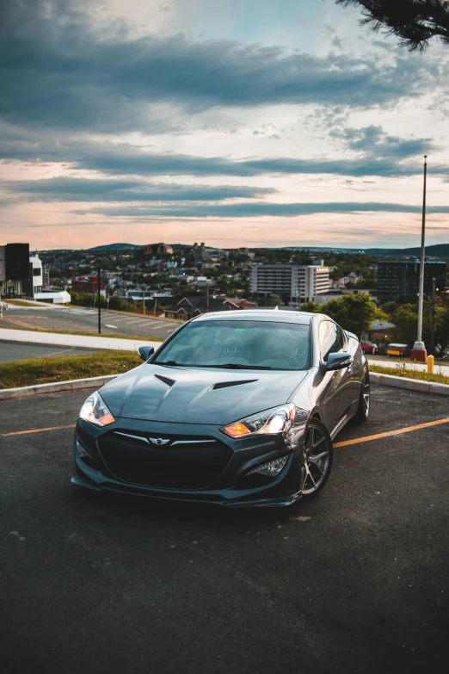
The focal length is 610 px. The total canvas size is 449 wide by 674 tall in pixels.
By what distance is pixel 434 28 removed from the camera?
6.59 meters

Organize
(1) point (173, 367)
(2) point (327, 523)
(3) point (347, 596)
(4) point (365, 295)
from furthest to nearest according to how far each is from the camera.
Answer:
1. (4) point (365, 295)
2. (1) point (173, 367)
3. (2) point (327, 523)
4. (3) point (347, 596)

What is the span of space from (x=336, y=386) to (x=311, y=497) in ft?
4.88

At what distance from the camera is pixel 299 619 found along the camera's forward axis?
318 cm

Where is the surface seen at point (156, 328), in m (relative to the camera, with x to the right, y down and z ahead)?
(-5.31, -0.67, 47.34)

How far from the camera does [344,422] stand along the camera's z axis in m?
6.40

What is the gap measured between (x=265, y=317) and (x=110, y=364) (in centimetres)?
555

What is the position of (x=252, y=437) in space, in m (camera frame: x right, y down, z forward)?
(0.20, 0.71, 4.32)

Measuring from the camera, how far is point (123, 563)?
12.4ft

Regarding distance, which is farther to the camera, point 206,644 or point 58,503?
point 58,503

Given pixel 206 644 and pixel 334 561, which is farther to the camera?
pixel 334 561

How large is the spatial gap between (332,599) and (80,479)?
2.26m

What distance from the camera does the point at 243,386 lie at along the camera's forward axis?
16.1 ft

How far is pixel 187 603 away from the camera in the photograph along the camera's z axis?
10.9 feet

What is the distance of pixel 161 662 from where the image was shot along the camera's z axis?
282 centimetres

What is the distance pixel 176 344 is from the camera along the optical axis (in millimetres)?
6117

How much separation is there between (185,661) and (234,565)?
968 mm

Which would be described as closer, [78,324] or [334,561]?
[334,561]

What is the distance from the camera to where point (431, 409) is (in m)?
8.33

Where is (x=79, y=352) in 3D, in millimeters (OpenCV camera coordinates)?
(-3948, 422, 16609)

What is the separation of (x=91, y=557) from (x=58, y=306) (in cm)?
6568

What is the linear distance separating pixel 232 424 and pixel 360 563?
4.06ft

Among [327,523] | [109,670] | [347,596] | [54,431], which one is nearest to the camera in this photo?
[109,670]
